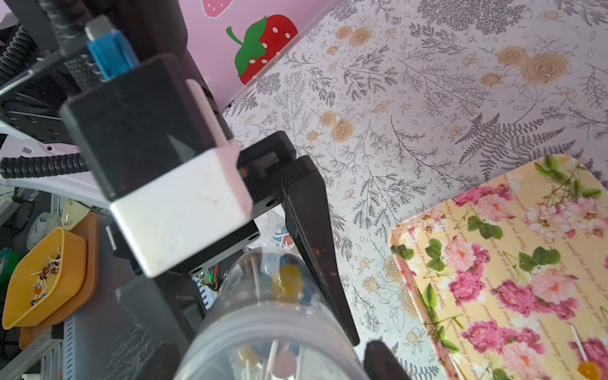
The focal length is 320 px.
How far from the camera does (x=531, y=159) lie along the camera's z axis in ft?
1.357

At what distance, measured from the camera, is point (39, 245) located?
746 mm

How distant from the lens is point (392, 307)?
420 millimetres

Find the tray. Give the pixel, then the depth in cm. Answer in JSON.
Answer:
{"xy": [560, 249], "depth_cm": 36.7}

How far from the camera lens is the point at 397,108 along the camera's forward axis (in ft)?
1.698

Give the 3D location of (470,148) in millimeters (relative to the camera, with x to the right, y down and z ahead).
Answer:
(215, -51, 447)

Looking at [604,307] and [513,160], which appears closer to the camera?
[604,307]

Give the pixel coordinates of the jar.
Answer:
[262, 327]

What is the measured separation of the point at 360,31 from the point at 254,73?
272mm

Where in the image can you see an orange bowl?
(45, 278)

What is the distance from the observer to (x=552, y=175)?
39.2cm

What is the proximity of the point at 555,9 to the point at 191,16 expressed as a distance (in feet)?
1.915

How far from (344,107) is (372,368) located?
51.2 centimetres

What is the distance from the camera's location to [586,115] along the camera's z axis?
0.404 m

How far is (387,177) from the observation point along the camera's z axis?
19.05 inches

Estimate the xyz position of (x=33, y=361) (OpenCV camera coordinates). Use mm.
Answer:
(-637, 377, 691)

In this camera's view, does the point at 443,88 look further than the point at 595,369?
Yes

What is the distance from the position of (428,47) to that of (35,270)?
1.036 meters

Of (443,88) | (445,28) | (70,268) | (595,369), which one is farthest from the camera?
(70,268)

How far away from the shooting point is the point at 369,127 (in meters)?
0.528
